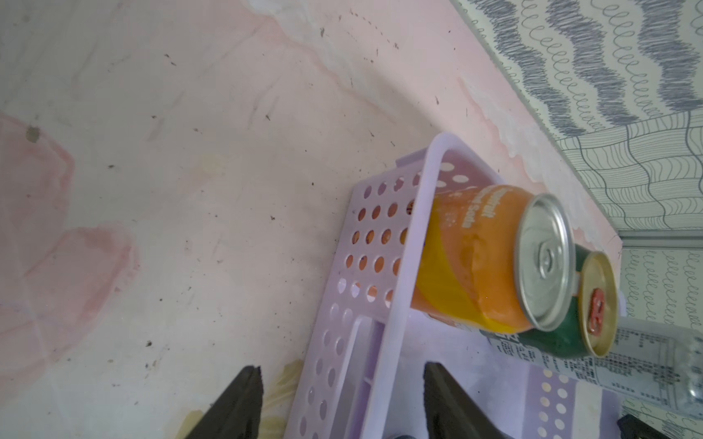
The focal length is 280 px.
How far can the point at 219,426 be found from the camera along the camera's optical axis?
0.065 m

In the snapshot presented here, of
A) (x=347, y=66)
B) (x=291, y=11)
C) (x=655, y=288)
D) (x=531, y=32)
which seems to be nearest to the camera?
(x=291, y=11)

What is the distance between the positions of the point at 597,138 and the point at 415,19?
0.380 meters

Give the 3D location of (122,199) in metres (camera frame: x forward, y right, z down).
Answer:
(0.129, -0.109, -0.009)

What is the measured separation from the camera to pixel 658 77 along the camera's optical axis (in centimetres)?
34.0

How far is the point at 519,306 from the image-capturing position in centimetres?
11.1

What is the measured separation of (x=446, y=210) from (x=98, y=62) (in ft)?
0.578

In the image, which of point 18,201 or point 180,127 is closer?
point 18,201

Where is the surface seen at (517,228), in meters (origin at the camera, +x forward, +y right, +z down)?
(0.112, 0.065, 0.003)

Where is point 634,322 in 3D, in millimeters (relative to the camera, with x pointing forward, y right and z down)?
(222, 219, 75)

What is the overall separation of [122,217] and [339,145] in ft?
0.442

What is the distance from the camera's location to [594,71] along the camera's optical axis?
1.165ft

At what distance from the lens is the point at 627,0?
0.284m

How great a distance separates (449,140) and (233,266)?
13.3 cm

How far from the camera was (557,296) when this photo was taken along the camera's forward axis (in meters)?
0.126

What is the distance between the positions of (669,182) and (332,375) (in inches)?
25.90

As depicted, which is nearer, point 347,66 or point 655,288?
point 347,66

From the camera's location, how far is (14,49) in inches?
4.36

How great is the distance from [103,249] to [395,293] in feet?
0.440

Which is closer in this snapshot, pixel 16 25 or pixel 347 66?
pixel 16 25

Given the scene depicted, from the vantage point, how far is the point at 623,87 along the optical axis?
363 mm

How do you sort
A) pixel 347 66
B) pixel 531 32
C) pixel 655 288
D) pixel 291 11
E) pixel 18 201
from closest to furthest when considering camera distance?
pixel 18 201, pixel 291 11, pixel 347 66, pixel 531 32, pixel 655 288

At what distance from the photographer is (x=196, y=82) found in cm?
15.0
